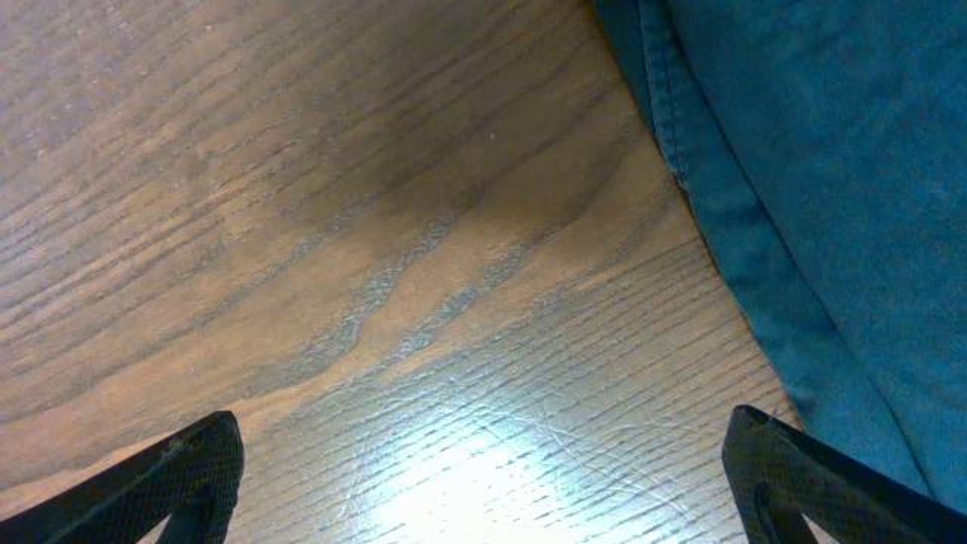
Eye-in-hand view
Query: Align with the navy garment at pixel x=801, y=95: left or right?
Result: right
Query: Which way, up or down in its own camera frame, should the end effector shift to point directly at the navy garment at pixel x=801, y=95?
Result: up
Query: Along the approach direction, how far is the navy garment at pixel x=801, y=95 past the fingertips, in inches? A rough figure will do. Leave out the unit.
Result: 4
